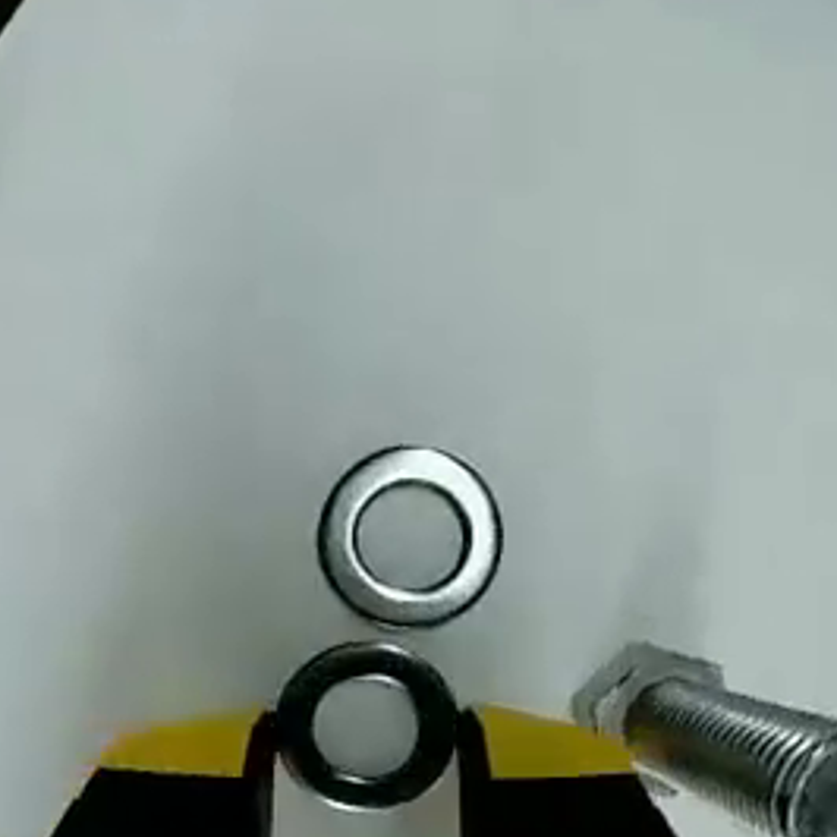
The width of the washer near x=398, y=605 is 36 mm.
